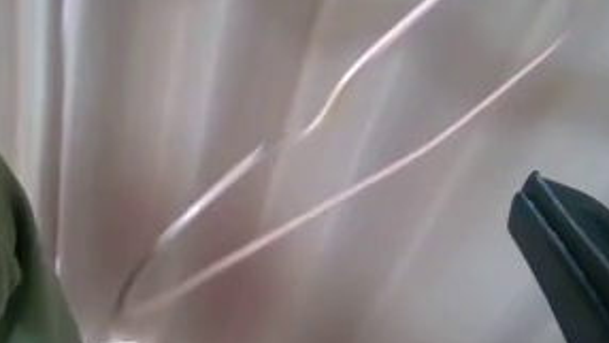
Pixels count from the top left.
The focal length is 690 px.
**Question:** The point at (256, 92) from the point at (382, 139), distance, in cm? Digits only.
**Answer:** 13.0

**Question:** Find the distance between the point at (382, 139) and the camera. (Unit: cm) Digits only.
**Answer:** 68.3

**Question:** What is the distance between the camera and the point at (316, 248), in cm? Digits only.
**Answer:** 79.3

**Question:** Which is at less depth: the point at (73, 15) or the point at (324, 288)?
**Answer:** point at (73, 15)

**Question:** Report the depth value at the point at (256, 92). (Unit: cm) Digits only.
**Answer:** 69.0

